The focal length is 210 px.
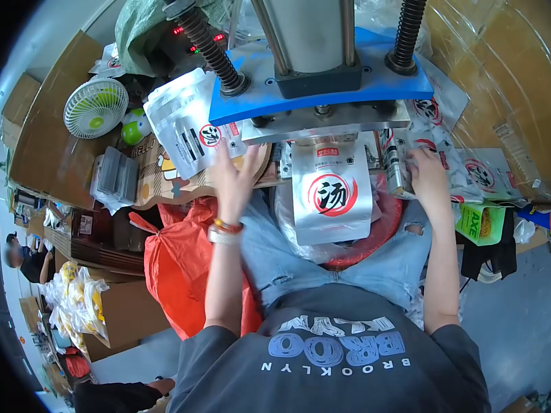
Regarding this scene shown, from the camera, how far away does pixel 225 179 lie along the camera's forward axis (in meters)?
0.342

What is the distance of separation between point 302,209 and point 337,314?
19.2 cm

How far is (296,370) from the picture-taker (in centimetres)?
18.7

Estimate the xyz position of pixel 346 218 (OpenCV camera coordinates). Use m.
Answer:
(0.117, 0.019, 0.335)

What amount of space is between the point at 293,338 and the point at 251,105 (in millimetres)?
281

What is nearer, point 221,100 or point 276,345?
point 221,100

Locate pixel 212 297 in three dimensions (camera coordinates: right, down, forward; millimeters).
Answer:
(-118, 164, 346)

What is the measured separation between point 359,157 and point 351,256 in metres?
0.299

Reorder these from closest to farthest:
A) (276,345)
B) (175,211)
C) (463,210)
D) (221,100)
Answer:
1. (221,100)
2. (276,345)
3. (463,210)
4. (175,211)

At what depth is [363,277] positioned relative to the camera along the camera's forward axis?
47.8cm

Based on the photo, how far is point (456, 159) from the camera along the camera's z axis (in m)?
0.293

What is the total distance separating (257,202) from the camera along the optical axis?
61.3 cm

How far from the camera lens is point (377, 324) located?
26.5 cm

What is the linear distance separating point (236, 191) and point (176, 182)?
0.846 ft

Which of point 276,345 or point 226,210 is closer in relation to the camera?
point 276,345

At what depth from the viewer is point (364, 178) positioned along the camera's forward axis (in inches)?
12.74

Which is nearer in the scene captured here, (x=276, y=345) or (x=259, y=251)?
(x=276, y=345)

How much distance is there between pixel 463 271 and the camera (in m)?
0.501

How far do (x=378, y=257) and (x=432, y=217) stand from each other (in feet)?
0.863

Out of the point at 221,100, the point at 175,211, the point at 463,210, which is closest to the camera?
the point at 221,100

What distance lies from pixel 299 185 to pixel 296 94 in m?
0.185

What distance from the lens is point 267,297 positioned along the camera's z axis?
502 millimetres

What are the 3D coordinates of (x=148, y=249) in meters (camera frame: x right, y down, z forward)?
(-0.350, 0.116, 0.491)
